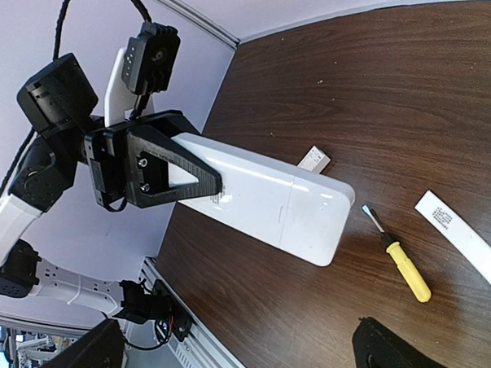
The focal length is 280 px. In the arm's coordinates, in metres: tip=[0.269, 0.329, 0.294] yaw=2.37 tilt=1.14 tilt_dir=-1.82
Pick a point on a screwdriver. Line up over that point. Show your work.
Screwdriver: pixel (406, 267)
Where the gripper would land: (414, 310)
Error right in the picture ≈ 0.003 m
Error up in the picture ≈ 0.052 m
Picture right, in the arm's axes = (cos(yaw), sin(yaw)) = (cos(2.37), sin(2.37)) = (-0.717, 0.697)
Picture up, in the arm's axes = (-sin(yaw), cos(yaw)) = (-0.697, -0.717)
Move = error right × picture right + error up × picture up = 0.003 × (-0.717, 0.697) + 0.052 × (-0.697, -0.717) = (-0.038, -0.035) m
New position = tip + move = (0.269, 0.329) + (-0.038, -0.035) = (0.231, 0.294) m
Length of the move = √((-0.038)² + (-0.035)²) = 0.052 m
Lined up to begin with (within 0.02 m)? 0.052 ≥ 0.02, so no
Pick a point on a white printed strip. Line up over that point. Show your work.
White printed strip: pixel (453, 228)
Where the gripper would land: (414, 310)
Error right in the picture ≈ 0.068 m
Error up in the picture ≈ 0.080 m
Picture right, in the arm's axes = (cos(yaw), sin(yaw)) = (cos(2.37), sin(2.37)) = (-0.717, 0.697)
Picture up, in the arm's axes = (-sin(yaw), cos(yaw)) = (-0.697, -0.717)
Move = error right × picture right + error up × picture up = 0.068 × (-0.717, 0.697) + 0.080 × (-0.697, -0.717) = (-0.105, -0.010) m
New position = tip + move = (0.269, 0.329) + (-0.105, -0.010) = (0.164, 0.319) m
Length of the move = √((-0.105)² + (-0.010)²) = 0.105 m
Lined up to begin with (within 0.02 m)? 0.105 ≥ 0.02, so no
